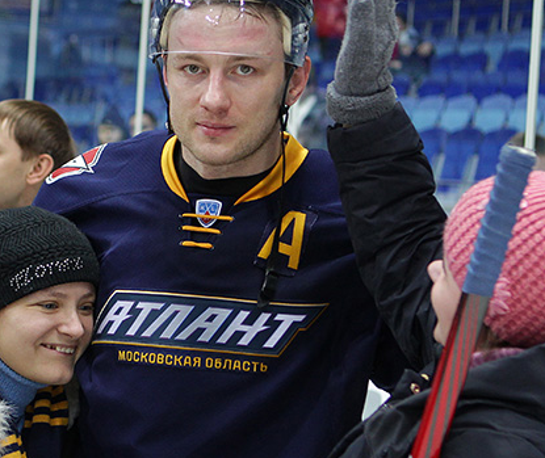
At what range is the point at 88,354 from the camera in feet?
5.16

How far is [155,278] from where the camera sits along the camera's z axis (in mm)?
1541

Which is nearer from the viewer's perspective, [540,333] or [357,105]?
[540,333]

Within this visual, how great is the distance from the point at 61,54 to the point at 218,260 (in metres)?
4.50

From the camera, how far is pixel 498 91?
3071mm

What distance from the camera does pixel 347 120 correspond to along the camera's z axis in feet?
4.48

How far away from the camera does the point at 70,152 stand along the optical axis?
3332 mm

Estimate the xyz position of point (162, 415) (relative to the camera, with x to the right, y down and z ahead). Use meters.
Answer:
(-0.17, 0.29, 1.48)

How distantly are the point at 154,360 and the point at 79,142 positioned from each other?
3779mm

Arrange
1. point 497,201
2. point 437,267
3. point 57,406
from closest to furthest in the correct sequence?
point 497,201
point 437,267
point 57,406

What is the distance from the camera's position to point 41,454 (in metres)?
1.56

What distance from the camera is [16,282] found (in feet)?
4.96

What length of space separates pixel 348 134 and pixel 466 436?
0.53 meters

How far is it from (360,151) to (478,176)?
69.6 inches

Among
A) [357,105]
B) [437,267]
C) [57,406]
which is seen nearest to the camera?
[437,267]

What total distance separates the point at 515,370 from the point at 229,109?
0.72m

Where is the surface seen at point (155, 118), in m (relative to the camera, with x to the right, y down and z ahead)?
(-0.56, -0.52, 4.57)

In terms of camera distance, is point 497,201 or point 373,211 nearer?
point 497,201

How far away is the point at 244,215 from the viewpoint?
1.56 metres

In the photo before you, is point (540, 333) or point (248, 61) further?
point (248, 61)

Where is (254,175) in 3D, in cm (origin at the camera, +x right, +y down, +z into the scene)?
(-3, -9, 160)

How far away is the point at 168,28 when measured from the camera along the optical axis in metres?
1.59

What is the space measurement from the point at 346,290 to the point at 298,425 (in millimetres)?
231
